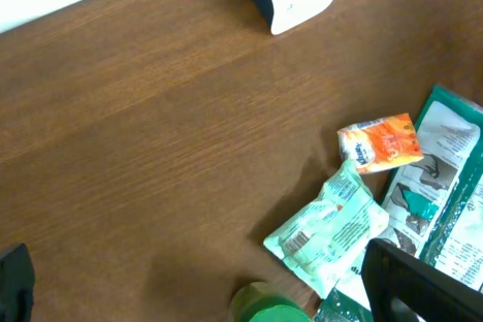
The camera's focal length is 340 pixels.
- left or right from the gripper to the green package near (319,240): Right
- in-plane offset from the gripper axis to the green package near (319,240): Right: 12.1 cm / down: 16.7 cm
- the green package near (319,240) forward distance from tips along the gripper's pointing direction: 19.1 cm
